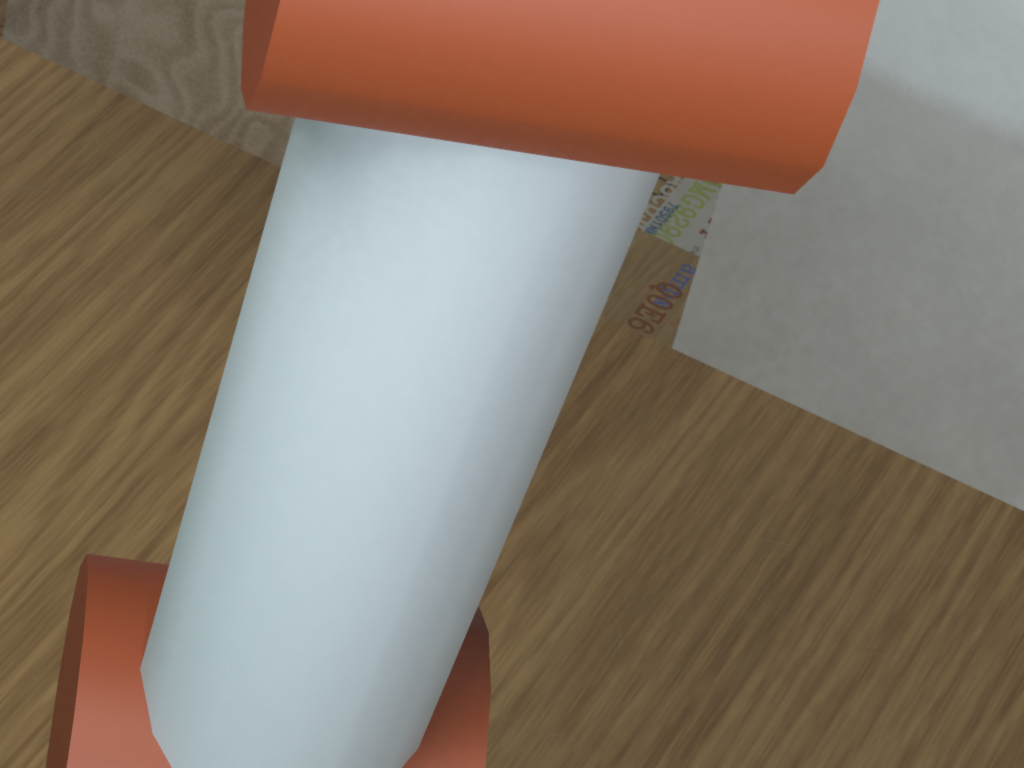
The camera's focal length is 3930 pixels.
- distance camera to the point at (283, 125) (millimetres): 2573
- Euclidean the point at (254, 666)–the point at (755, 403) (millimetres): 567
- the point at (402, 435) to the point at (287, 542) dist (millimetres): 56
- straight-line distance the point at (492, 129) to the point at (283, 125) (millimetres): 1905
- the point at (254, 666) distance from lens (millimetres): 865
